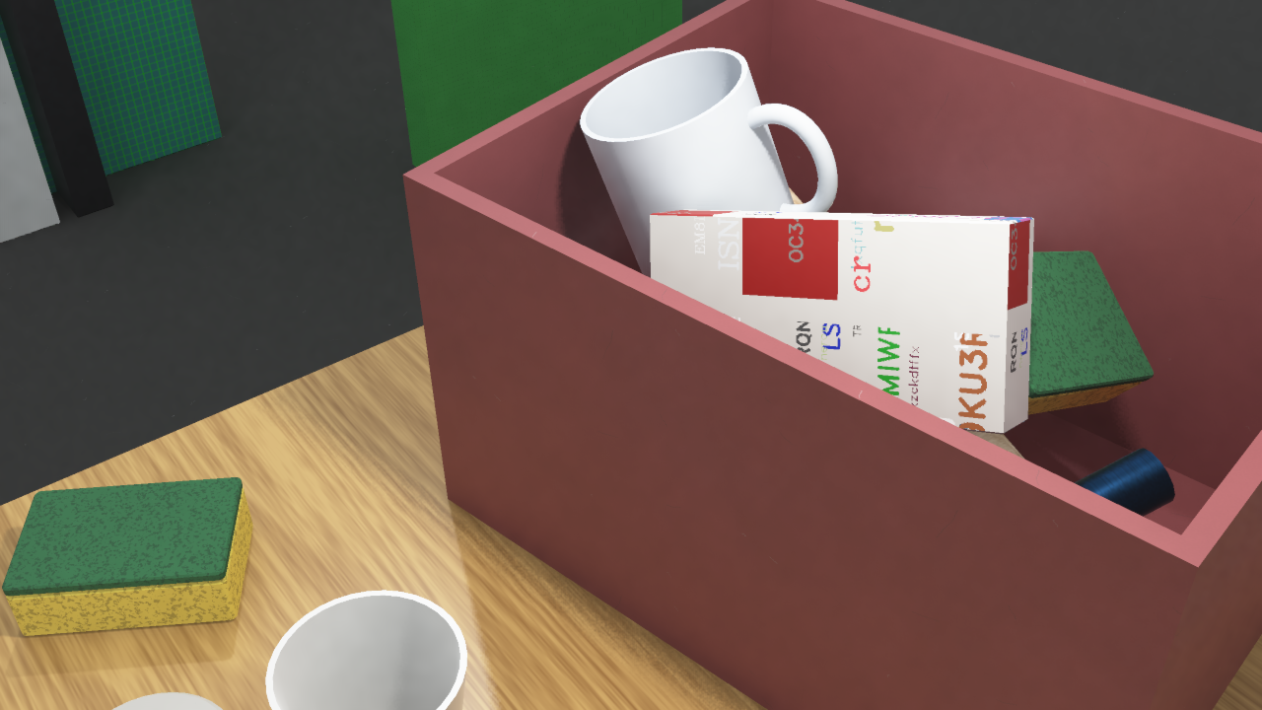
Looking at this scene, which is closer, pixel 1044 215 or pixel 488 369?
pixel 488 369

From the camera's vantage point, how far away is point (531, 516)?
75.7cm

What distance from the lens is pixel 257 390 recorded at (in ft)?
7.100

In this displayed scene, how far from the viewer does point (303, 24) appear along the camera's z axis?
3.189 metres

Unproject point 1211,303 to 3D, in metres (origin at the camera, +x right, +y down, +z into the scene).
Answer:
(0.312, -0.028, 0.747)

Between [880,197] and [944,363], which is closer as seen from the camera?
[944,363]

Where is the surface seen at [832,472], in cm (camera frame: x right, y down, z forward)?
(8.3, 4.8, 57.1)

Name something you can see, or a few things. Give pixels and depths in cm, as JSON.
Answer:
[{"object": "box", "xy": [874, 297], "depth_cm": 61.5}, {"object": "sponge", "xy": [130, 556], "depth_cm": 73.0}]

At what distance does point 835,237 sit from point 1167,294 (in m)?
0.248

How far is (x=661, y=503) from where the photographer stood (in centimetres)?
66.6

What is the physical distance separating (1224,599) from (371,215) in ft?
7.056

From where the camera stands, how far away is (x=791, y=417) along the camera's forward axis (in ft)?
1.874

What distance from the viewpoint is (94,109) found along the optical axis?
2.593 metres

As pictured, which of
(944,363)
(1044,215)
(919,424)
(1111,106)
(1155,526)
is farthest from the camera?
(1044,215)

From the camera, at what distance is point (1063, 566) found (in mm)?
510

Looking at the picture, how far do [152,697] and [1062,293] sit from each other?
0.456m

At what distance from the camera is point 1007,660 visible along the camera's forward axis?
0.555 metres

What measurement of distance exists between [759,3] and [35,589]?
0.521m
